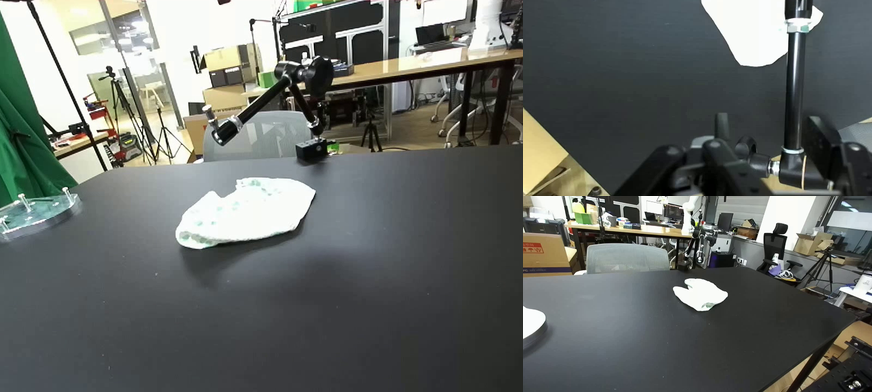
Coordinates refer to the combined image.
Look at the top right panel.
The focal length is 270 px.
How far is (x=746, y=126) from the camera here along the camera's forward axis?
573mm

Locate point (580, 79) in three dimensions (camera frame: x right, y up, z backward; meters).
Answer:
(-0.252, 0.040, -0.615)

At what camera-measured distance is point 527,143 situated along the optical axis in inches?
54.63

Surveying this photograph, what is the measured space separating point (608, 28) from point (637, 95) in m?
0.146

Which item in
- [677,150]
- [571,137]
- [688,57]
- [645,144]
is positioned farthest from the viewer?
[571,137]

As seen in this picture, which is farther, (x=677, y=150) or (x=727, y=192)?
(x=677, y=150)

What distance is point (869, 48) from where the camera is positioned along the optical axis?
0.452m

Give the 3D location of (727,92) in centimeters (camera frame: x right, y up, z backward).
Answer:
(6.1, 1.1, -54.9)

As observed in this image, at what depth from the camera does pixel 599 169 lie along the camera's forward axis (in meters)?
0.732

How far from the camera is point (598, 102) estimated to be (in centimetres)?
63.3

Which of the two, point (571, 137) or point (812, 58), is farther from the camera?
point (571, 137)

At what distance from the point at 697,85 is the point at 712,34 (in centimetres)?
10.9

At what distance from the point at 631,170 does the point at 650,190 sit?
64.8cm

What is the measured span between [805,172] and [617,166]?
1.707 ft

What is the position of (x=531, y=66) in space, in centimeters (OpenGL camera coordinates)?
(-36.0, 6.7, -62.9)

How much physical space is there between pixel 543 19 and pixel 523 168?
1.029 meters

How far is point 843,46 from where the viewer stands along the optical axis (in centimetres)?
46.1

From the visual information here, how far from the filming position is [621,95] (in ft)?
2.000

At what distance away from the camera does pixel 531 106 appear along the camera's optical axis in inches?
26.84

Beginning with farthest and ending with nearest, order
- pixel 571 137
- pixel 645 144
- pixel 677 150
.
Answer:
pixel 571 137
pixel 645 144
pixel 677 150

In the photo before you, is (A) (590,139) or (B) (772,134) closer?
(B) (772,134)

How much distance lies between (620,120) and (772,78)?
35.3cm

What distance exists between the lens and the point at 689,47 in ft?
1.723
